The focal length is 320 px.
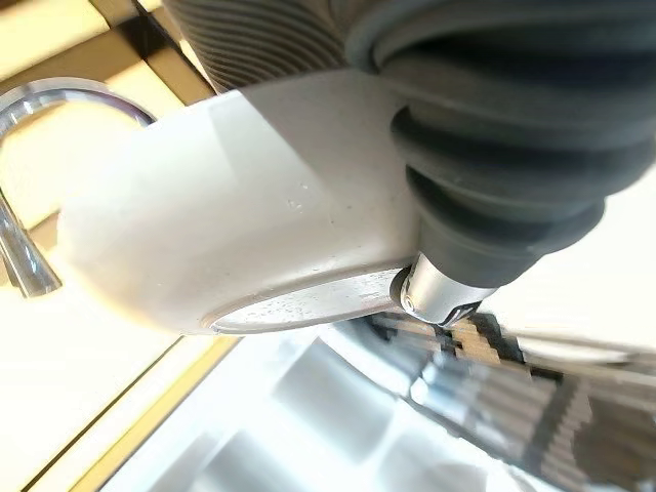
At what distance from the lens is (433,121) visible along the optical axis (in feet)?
0.203

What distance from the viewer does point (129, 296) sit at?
0.394 feet

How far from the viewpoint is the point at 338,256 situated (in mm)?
104

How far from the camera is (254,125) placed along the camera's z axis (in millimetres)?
81

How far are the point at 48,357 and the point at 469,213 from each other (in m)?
0.614

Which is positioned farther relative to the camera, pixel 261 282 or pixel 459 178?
pixel 261 282

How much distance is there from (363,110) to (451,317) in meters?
0.109

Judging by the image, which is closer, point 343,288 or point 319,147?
point 319,147

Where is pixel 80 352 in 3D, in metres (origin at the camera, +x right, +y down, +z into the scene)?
(-0.385, 0.132, 0.486)

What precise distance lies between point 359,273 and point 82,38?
0.653 metres

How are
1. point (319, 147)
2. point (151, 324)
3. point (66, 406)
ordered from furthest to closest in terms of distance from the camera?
1. point (66, 406)
2. point (151, 324)
3. point (319, 147)

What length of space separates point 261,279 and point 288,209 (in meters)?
0.027

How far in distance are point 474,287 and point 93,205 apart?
0.124 m

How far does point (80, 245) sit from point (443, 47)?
12.3cm

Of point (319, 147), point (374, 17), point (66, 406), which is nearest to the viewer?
point (374, 17)

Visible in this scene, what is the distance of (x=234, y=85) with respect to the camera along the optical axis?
83mm

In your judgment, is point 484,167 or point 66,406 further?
point 66,406

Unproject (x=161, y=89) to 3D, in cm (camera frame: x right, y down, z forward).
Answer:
(-30.3, -30.5, 56.1)

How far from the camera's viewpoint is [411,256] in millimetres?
100

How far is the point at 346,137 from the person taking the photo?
0.277 feet

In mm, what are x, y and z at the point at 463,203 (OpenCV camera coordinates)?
(29, -14, 72)

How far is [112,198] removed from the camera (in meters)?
0.099

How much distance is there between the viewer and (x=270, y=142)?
0.085m
